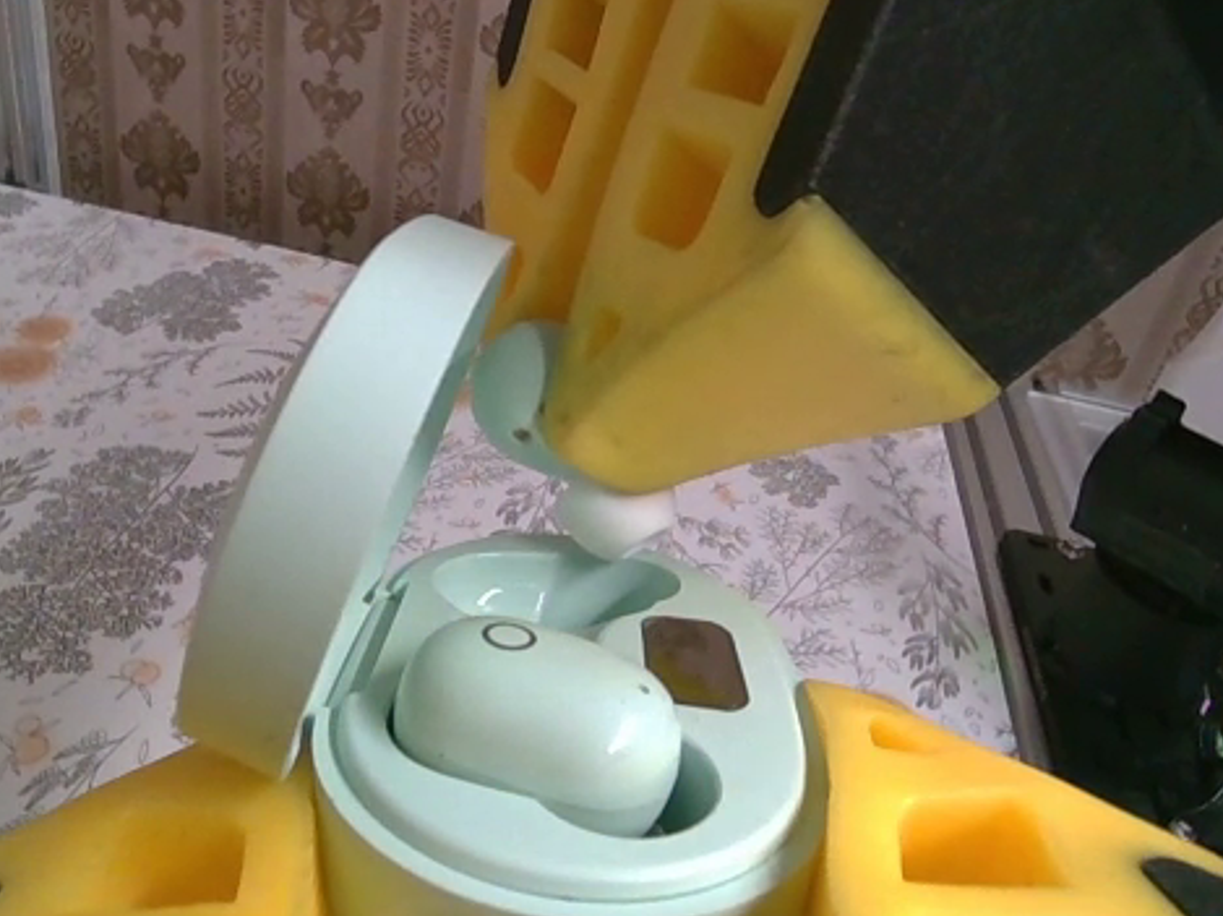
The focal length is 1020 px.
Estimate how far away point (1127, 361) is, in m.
0.707
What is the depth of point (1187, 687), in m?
0.427
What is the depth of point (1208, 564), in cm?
38.2
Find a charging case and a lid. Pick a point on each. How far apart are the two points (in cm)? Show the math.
Charging case: pixel (470, 896), depth ≈ 6.2 cm
Lid: pixel (324, 491), depth ≈ 6.1 cm
Offset across the image ≈ 2.6 cm
Depth offset = 6.2 − 6.1 = 0.1 cm
Total distance = √(offset across the image² + depth offset²) = √(2.6² + 0.1²) = 2.6 cm
